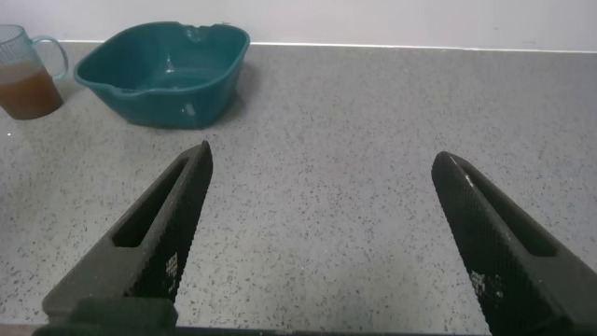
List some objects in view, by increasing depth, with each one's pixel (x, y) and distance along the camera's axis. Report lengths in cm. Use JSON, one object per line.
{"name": "glass mug", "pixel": [27, 91], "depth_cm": 41.9}
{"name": "teal plastic basin", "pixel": [167, 75], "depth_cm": 51.9}

